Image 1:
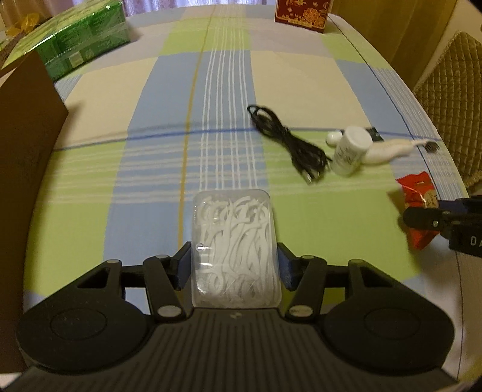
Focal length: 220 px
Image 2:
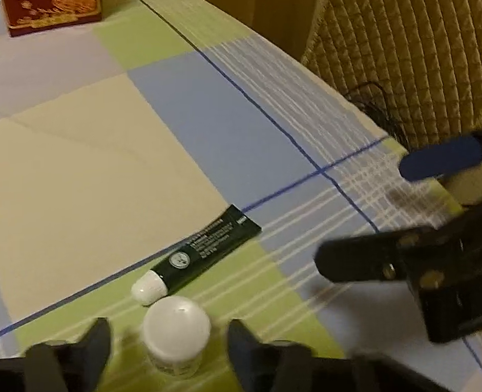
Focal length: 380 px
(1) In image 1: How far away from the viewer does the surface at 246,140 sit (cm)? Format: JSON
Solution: {"value_cm": 21.9}
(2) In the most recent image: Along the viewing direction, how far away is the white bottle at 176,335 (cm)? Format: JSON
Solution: {"value_cm": 12.6}
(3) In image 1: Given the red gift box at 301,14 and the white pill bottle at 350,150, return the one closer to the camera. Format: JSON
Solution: {"value": "white pill bottle"}
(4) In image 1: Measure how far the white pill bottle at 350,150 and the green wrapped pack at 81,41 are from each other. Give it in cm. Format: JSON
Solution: {"value_cm": 44.4}
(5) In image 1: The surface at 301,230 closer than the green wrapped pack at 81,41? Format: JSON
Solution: {"value": true}
